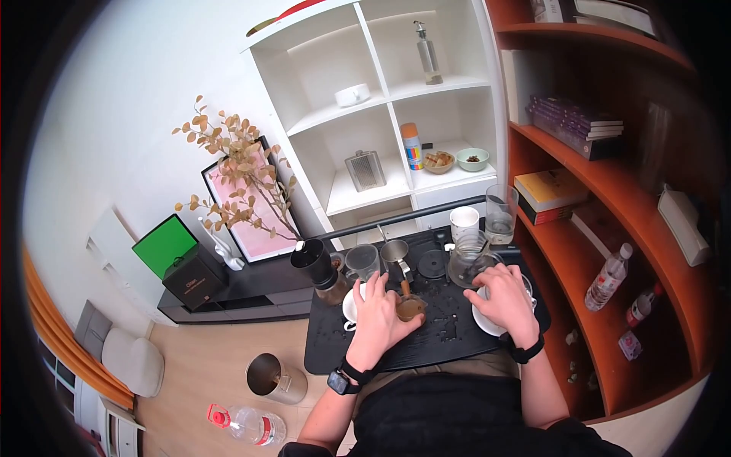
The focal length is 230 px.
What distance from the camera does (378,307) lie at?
411 millimetres

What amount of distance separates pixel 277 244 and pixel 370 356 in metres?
1.70

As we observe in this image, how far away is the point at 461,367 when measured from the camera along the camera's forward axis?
467mm

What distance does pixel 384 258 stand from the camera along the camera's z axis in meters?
0.59

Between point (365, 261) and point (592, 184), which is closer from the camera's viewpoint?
point (592, 184)

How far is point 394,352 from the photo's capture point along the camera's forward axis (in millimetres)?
461

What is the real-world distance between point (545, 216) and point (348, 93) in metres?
0.77

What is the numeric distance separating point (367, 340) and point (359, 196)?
0.65 meters

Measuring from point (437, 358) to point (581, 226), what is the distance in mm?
668

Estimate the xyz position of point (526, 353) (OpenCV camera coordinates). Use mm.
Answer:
(250, 199, 304)

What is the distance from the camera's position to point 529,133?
1.702ft

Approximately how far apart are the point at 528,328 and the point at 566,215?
1.980 feet

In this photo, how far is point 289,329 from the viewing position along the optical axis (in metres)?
1.45

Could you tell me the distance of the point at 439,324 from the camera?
1.591 feet

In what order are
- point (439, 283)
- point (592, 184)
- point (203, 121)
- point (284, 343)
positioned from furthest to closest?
1. point (284, 343)
2. point (203, 121)
3. point (439, 283)
4. point (592, 184)

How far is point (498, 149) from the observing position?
74.0 cm

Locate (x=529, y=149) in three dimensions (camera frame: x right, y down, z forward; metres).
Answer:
(0.542, -0.315, 0.676)

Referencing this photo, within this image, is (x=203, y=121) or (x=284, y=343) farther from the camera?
(x=284, y=343)

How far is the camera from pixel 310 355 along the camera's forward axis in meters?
0.51

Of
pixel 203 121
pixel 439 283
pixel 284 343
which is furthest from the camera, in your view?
pixel 284 343

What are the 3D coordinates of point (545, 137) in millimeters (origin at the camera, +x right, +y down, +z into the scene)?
(463, -277, 488)

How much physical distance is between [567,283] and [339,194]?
92.7 cm
